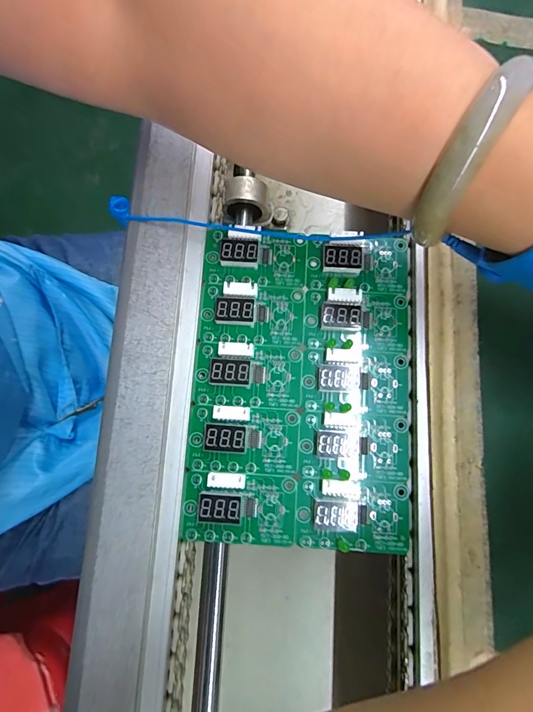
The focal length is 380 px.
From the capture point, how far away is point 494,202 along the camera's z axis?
13.5 centimetres

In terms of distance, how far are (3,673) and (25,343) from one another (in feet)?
1.52

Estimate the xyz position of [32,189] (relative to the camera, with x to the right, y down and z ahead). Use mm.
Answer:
(-691, -493, 1135)

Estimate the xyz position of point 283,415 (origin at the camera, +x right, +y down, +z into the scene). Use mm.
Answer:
(10, 34, 221)

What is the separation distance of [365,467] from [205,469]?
0.09 meters

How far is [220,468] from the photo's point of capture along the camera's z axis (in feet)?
0.70

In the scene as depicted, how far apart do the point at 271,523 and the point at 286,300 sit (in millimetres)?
128

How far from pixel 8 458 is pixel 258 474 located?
0.22 m

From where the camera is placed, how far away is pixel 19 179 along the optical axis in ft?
3.69

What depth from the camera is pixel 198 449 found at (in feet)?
0.71

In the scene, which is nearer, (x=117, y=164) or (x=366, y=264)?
(x=366, y=264)

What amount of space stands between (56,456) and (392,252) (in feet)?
1.05

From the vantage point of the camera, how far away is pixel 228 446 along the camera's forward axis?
0.21 meters

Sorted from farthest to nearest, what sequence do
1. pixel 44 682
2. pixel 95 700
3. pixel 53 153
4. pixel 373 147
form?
1. pixel 53 153
2. pixel 44 682
3. pixel 95 700
4. pixel 373 147

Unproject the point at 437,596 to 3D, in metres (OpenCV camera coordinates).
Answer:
(0.087, 0.123, 0.197)

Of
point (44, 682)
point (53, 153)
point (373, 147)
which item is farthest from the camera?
point (53, 153)

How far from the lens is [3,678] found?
47.6 centimetres

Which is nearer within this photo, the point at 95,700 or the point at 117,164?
the point at 95,700

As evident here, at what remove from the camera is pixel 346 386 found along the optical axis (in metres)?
0.22

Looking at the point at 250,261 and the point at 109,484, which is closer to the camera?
the point at 109,484

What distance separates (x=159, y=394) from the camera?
0.21 meters

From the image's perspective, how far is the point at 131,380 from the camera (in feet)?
0.69

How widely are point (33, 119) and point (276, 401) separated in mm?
1298
